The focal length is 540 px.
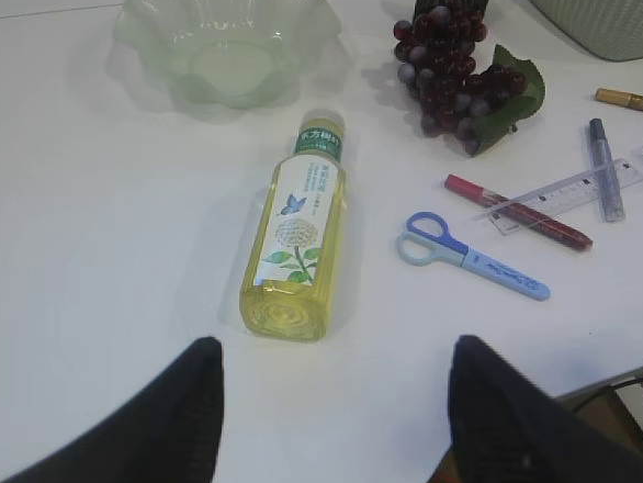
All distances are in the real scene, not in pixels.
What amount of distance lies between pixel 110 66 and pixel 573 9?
1.722 ft

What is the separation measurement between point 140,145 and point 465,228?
303 mm

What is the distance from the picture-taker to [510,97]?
1.613 ft

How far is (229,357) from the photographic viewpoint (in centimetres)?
37.8

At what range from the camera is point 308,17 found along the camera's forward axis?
22.53 inches

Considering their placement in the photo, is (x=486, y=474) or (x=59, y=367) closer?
(x=486, y=474)

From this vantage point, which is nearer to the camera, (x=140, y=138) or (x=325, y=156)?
(x=325, y=156)

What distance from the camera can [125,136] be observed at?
50.7 cm

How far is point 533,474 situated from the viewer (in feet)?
0.250

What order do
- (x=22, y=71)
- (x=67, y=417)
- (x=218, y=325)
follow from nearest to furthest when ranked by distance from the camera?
(x=67, y=417)
(x=218, y=325)
(x=22, y=71)

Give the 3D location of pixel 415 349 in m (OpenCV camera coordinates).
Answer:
(0.067, 0.077, 0.388)

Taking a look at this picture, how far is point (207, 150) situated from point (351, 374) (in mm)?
251

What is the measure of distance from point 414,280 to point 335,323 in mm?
74

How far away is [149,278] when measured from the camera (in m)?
0.414

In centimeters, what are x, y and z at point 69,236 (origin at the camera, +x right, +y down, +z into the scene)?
(-20.0, -0.4, 43.5)

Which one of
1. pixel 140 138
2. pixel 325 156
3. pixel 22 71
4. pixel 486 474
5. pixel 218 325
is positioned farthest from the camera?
pixel 22 71

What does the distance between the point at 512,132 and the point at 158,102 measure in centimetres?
35.4

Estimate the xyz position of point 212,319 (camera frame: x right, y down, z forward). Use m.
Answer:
(-0.079, 0.057, 0.395)

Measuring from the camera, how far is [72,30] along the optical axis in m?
0.608

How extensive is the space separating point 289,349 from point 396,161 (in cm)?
21.4

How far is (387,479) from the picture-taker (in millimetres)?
335

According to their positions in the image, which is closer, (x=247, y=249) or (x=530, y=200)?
(x=247, y=249)

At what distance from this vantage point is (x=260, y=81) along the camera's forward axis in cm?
56.3
